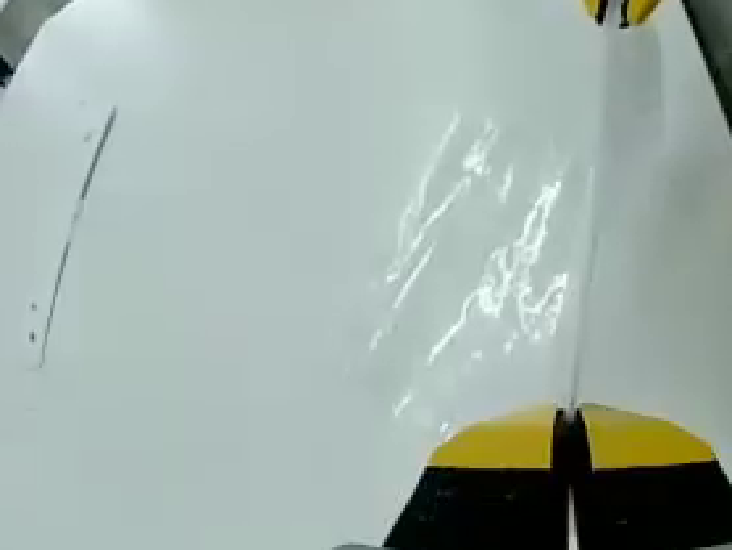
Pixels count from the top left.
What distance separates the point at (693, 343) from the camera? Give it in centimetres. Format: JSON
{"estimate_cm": 21.3}
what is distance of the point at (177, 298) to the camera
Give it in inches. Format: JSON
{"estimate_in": 15.6}
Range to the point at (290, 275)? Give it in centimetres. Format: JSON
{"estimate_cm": 34.7}
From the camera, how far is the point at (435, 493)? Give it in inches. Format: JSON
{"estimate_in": 3.4}
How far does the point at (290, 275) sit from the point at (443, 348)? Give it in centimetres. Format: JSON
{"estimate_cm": 11.5}
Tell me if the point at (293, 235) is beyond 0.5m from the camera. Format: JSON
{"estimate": false}
